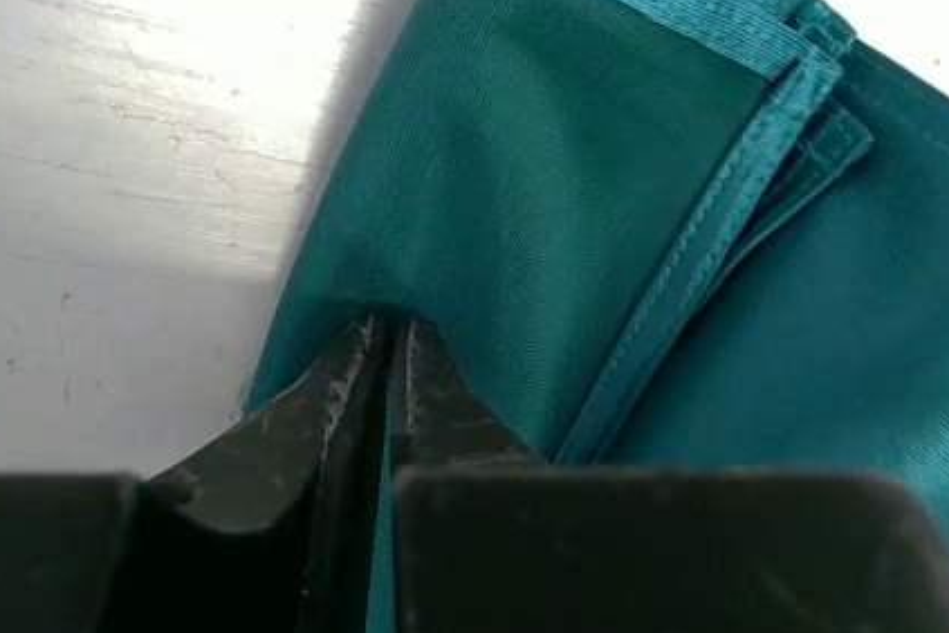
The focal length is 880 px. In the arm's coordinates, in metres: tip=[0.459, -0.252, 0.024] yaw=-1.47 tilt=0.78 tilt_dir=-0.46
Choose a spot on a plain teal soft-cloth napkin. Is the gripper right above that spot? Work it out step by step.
Plain teal soft-cloth napkin: at (694, 232)
Where the gripper would land: (376, 329)
Error right in the image: about 0.052 m
Error up in the image: about 0.016 m
Image right, in the arm's axes = (cos(yaw), sin(yaw)) = (cos(-1.47), sin(-1.47)) = (0.101, -0.995)
Image up, in the arm's axes = (-sin(yaw), cos(yaw)) = (0.995, 0.101)
Move = error right * image right + error up * image up = 0.052 * (0.101, -0.995) + 0.016 * (0.995, 0.101) = (0.021, -0.050) m
Target = tip + move = (0.459, -0.252) + (0.021, -0.050) = (0.480, -0.302) m
Length of the move = sqrt(0.021^2 + (-0.050)^2) = 0.054 m
Lined up (within 0.02 m)? 0.054 >= 0.02, so no
